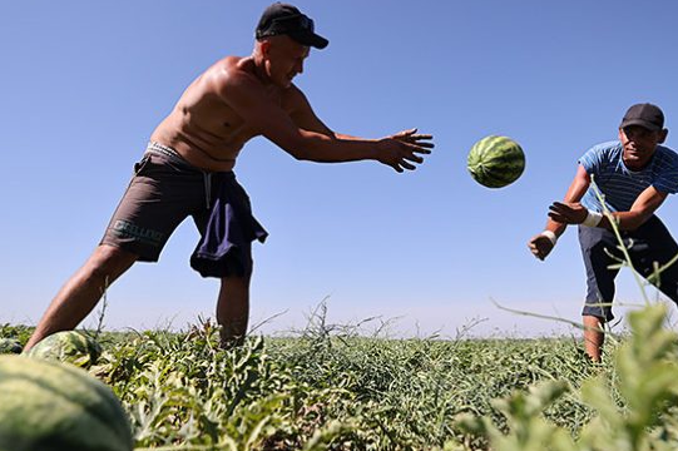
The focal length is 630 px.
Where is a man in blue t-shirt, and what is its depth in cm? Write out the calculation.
Location: (634, 217)
Edge pixels: (599, 360), (627, 112)
Size in the image = sqrt((627 - 599)^2 + (360 - 112)^2) = 250 px
True size: about 113.0 cm
Distance = focal length * true size / size in the image = 630 * 113.0 / 250 = 284.8 cm
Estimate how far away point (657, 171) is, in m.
2.869
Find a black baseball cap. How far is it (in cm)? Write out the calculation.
Location: (288, 25)
Edge pixels: (262, 15), (327, 40)
Size in the image = sqrt((327 - 262)^2 + (40 - 15)^2) = 70 px
True size: about 27.7 cm
Distance = focal length * true size / size in the image = 630 * 27.7 / 70 = 249.3 cm
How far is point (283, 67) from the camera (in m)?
2.548
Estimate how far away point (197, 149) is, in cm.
247.3
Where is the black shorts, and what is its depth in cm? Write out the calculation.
Location: (166, 206)
Edge pixels: (108, 224), (242, 188)
Size in the image = sqrt((242 - 108)^2 + (224 - 188)^2) = 139 px
True size: about 53.6 cm
Distance = focal length * true size / size in the image = 630 * 53.6 / 139 = 242.9 cm
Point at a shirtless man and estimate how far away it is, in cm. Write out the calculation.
Location: (211, 179)
Edge pixels: (26, 348), (323, 40)
Size in the image = sqrt((323 - 26)^2 + (348 - 40)^2) = 428 px
True size: about 165.9 cm
Distance = focal length * true size / size in the image = 630 * 165.9 / 428 = 244.2 cm
